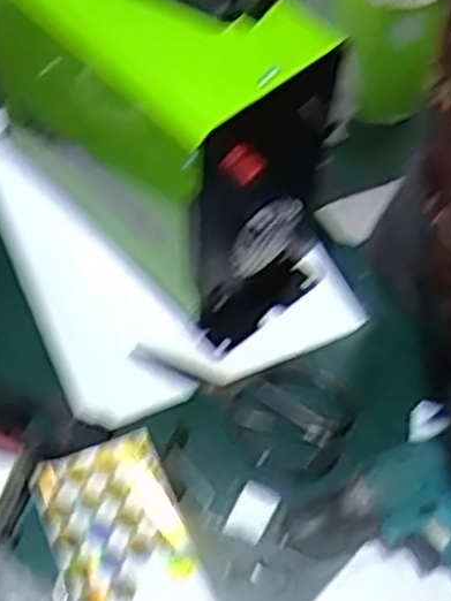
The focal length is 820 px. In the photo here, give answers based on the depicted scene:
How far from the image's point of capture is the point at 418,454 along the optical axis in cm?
64.8

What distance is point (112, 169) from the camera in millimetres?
785

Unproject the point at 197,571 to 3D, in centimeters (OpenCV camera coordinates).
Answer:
(-2.2, 21.5, 63.3)

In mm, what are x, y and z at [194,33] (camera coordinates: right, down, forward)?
(-23, -186, 586)

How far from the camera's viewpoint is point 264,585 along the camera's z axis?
0.63 meters

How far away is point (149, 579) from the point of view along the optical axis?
62.4cm

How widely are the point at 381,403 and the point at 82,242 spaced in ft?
1.11

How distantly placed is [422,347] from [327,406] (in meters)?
0.10

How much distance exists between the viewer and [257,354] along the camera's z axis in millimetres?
748

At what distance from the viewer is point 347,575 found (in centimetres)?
64.0

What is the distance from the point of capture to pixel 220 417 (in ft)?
2.32

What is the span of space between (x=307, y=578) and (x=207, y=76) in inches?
15.42

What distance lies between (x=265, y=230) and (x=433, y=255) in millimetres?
188

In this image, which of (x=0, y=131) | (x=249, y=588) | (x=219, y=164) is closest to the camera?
(x=219, y=164)

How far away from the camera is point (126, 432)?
685 millimetres

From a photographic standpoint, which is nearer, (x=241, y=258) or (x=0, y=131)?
(x=241, y=258)

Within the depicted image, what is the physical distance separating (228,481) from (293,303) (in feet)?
0.62

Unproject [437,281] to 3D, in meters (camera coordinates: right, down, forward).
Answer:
(0.189, -0.016, 0.756)

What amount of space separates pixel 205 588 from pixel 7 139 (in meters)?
0.51

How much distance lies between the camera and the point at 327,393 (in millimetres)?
717

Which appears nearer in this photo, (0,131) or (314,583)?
(314,583)

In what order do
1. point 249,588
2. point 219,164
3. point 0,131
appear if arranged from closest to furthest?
1. point 219,164
2. point 249,588
3. point 0,131

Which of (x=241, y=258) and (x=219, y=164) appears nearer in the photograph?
(x=219, y=164)
